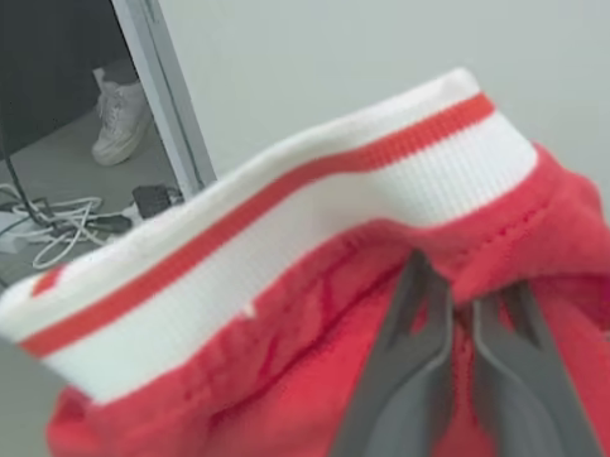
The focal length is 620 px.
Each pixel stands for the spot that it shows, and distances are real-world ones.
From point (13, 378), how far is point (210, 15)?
0.668 metres

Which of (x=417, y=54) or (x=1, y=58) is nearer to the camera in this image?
(x=417, y=54)

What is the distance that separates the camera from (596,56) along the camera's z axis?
0.482m

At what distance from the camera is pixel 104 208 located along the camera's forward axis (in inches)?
58.14

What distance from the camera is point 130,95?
1.629 metres

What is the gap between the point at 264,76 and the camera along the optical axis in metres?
0.696

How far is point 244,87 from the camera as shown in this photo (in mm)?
721

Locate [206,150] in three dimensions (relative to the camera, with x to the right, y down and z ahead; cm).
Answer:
(-11.5, -9.5, 81.5)

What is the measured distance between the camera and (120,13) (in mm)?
880

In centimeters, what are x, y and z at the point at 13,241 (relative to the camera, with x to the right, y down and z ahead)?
(-56.1, 2.6, 140.9)

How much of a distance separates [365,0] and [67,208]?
1097mm

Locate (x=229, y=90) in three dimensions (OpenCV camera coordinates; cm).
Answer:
(-8.1, -15.5, 73.6)

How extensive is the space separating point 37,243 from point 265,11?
913mm

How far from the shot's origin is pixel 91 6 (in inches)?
56.00

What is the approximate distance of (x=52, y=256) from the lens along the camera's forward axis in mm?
1326

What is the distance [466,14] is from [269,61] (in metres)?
0.232

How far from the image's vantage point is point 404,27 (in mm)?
571

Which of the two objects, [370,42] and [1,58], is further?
[1,58]

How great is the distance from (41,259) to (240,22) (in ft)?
2.711

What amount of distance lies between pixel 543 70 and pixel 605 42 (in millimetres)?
61
